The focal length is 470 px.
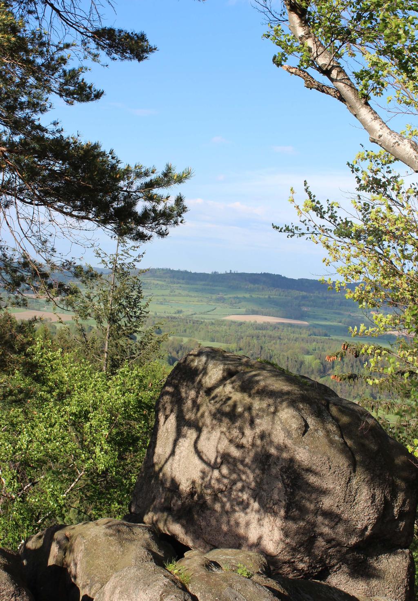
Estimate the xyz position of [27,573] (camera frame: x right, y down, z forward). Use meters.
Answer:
(-3.93, 5.94, 10.27)

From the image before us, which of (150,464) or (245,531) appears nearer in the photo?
(245,531)

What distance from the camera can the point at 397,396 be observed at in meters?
15.6

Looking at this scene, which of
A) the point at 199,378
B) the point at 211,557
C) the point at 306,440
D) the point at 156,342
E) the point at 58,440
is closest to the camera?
the point at 211,557

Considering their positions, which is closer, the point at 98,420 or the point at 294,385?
the point at 294,385

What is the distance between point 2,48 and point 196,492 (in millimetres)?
11141

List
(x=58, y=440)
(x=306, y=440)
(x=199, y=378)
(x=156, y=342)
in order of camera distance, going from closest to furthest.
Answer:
1. (x=306, y=440)
2. (x=199, y=378)
3. (x=58, y=440)
4. (x=156, y=342)

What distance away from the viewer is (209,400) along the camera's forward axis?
12148 mm

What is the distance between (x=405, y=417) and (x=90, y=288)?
9.34 m

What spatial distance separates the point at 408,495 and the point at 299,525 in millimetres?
2793

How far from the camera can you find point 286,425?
10.5 meters

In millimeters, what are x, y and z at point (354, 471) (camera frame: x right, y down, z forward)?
(3123, 3673, 10188)

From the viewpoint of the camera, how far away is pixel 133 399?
18.4 metres

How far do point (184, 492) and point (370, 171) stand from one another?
1079 cm

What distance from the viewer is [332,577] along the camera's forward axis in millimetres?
10539

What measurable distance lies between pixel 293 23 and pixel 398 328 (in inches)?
277

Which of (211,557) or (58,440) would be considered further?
(58,440)

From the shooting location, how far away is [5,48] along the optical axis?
10.4 m

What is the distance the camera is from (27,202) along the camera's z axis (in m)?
11.5

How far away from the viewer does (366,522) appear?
33.8 feet

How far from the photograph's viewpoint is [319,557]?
10.4 meters

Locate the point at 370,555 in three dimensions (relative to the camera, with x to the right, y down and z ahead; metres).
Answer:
(3.65, 5.77, 10.69)

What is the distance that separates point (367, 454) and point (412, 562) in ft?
10.3
